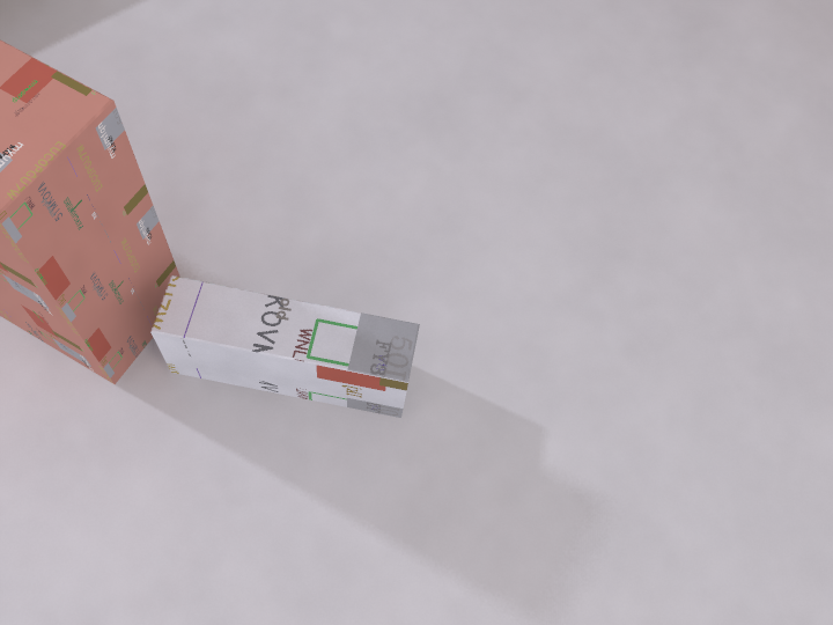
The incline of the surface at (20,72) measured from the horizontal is 0°.
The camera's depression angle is 63°.
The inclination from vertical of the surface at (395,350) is 90°.
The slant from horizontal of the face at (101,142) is 90°.
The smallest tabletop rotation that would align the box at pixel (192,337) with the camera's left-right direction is 10°.
